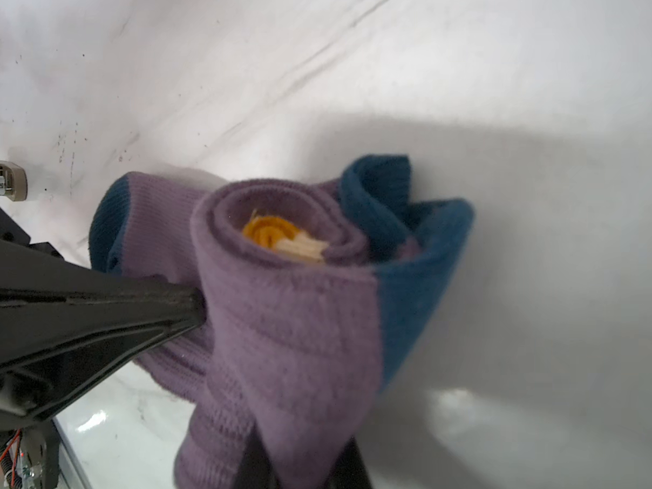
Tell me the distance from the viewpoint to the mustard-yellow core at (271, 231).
0.081 m
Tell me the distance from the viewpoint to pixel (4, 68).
0.303 m
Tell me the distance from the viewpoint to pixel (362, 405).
0.068 m
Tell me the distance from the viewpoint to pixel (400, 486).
0.104 m
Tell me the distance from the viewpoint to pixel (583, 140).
0.068 m
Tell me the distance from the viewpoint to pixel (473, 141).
0.078 m
